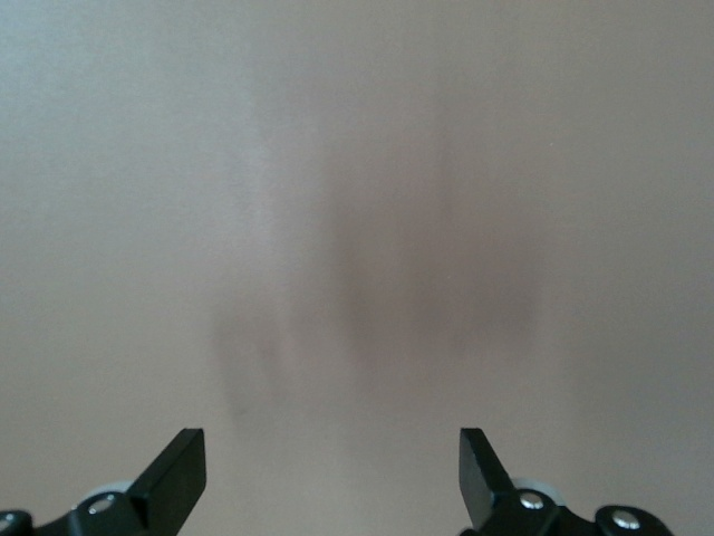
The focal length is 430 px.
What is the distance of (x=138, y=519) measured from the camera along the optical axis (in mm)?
98

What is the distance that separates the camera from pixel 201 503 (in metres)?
0.23

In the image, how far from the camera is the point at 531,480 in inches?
9.42

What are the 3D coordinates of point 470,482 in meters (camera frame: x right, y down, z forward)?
(0.034, 0.065, 0.133)

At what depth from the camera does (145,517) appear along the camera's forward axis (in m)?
0.11

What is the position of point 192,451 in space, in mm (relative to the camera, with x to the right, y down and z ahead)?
(-55, 58, 140)

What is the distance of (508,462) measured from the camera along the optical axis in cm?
23.5

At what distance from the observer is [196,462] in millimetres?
144

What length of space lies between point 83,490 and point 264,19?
25.0 centimetres

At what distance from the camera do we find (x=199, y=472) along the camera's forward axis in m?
0.15

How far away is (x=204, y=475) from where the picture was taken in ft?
0.50

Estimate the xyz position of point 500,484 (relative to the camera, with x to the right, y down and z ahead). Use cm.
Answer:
(3.7, 5.6, 11.4)

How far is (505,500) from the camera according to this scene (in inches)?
4.16
